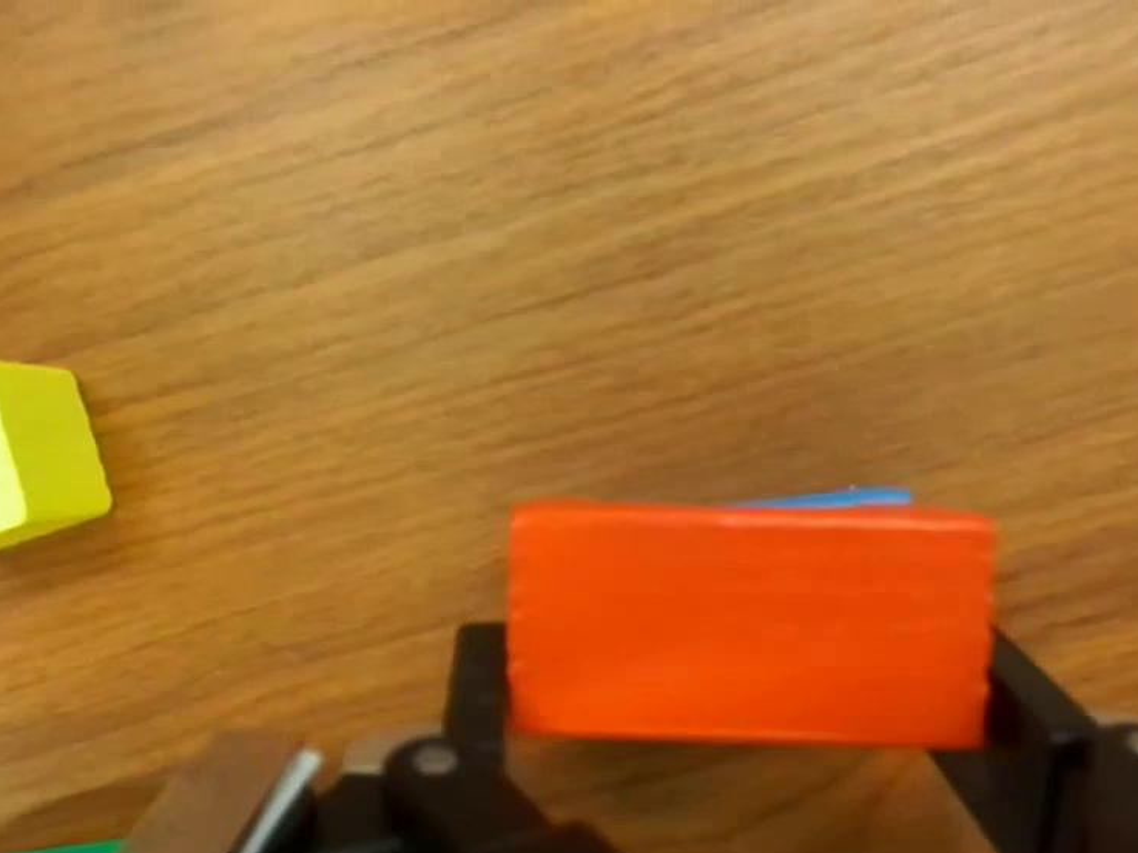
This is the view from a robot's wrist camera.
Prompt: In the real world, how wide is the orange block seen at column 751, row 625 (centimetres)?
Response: Close to 3.1 cm.

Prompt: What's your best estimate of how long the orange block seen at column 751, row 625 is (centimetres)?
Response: It's about 6.3 cm long.

